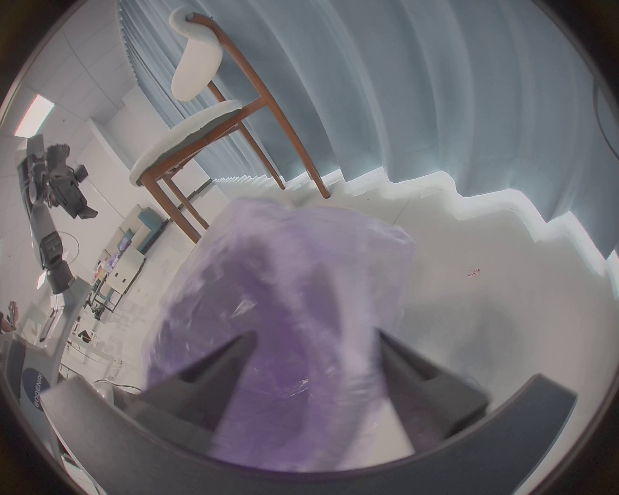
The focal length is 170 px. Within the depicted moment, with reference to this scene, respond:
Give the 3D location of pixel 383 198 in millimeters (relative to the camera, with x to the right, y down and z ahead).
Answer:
(234, -157, 481)

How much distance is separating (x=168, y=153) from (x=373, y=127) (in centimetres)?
56.5

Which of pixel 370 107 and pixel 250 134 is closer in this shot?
pixel 370 107

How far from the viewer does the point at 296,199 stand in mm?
728

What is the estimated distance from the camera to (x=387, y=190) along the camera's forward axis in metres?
0.499

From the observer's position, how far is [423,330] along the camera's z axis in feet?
0.744

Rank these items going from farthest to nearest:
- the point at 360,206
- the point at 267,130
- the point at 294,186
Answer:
the point at 294,186 > the point at 267,130 > the point at 360,206

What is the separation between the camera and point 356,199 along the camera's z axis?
1.760 feet

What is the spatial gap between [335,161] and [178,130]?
1.791 ft

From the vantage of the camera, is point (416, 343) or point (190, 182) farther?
point (190, 182)

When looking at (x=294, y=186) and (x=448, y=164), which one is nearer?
(x=448, y=164)

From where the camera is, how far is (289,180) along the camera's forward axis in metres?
0.840

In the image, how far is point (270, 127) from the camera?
0.636 metres

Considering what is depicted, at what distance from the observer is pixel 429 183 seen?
0.427 metres

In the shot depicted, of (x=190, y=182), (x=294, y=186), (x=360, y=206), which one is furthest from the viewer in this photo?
(x=190, y=182)

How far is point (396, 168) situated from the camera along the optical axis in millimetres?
406

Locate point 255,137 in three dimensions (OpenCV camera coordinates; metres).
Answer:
(-0.257, -0.529, 0.688)

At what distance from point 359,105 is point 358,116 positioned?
33 mm

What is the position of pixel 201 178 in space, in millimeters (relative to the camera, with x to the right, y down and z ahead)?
(-2125, -1381, 2773)

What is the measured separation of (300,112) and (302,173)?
33.3 cm

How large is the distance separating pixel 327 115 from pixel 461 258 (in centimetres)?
51.8

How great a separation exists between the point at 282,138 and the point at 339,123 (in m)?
0.333

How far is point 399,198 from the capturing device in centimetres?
45.1
